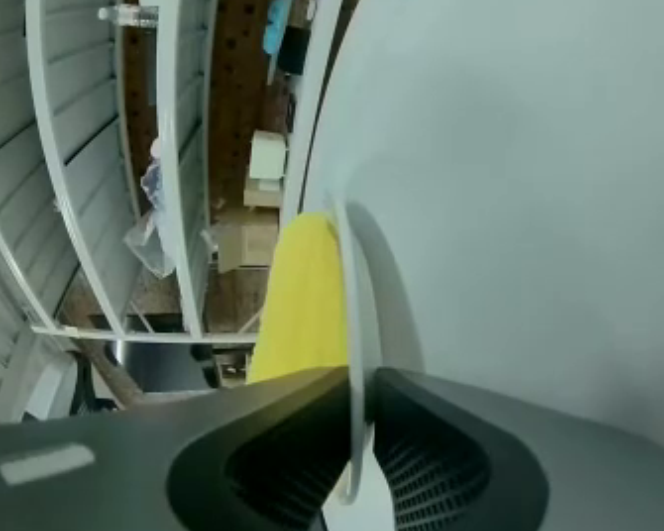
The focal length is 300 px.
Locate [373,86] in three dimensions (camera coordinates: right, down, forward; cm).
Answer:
(2.3, -10.4, 15.5)

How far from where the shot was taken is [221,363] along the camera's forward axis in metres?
2.52

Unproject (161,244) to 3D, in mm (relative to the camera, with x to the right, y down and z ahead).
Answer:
(-747, -76, 1253)

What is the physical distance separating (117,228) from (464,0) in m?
1.74

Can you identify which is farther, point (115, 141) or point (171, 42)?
point (115, 141)

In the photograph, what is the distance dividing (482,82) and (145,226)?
142.0cm

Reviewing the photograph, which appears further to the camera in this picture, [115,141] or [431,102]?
[115,141]

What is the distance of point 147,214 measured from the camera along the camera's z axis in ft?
4.10

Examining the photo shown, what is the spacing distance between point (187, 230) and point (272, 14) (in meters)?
0.84

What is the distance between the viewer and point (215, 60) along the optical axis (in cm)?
115.1

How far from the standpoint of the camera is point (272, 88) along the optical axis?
1.30m

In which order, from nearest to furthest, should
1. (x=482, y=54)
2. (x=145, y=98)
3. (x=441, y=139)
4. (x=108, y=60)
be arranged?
1. (x=482, y=54)
2. (x=441, y=139)
3. (x=108, y=60)
4. (x=145, y=98)

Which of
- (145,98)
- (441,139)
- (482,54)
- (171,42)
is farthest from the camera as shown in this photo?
(145,98)

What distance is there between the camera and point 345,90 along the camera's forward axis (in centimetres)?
20.9

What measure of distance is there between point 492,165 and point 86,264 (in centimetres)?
147.6

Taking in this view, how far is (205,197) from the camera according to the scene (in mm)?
1605

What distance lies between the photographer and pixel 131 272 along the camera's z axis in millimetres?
1617

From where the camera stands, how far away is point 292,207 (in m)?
1.10

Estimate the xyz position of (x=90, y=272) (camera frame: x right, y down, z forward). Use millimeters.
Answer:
(-1028, 56, 1134)

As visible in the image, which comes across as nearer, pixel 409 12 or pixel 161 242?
pixel 409 12

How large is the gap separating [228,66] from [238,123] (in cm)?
28.9

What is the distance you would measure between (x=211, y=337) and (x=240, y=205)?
78.4 cm

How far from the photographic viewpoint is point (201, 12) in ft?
2.88
